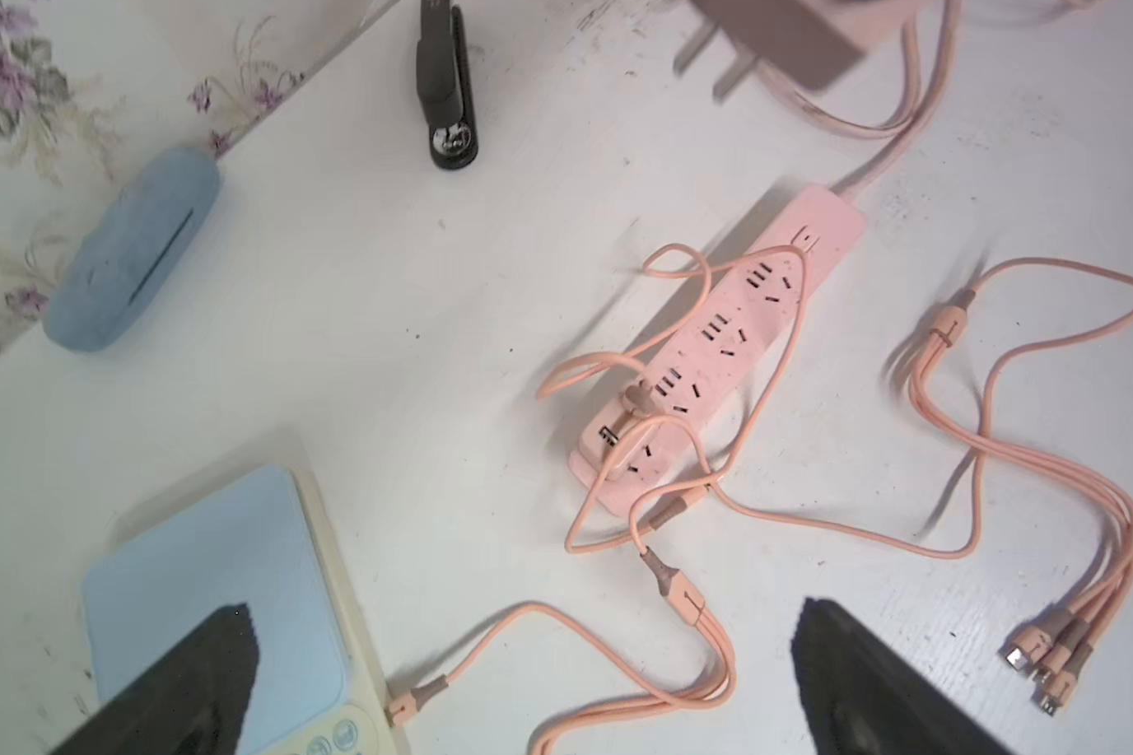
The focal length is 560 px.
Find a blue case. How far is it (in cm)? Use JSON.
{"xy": [131, 250], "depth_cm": 38.7}
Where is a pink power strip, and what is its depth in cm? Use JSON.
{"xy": [730, 345], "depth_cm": 32.0}
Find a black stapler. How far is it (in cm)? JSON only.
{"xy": [448, 89], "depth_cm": 37.2}
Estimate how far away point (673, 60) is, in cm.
43.2
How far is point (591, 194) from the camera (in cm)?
40.0
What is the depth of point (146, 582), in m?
0.304
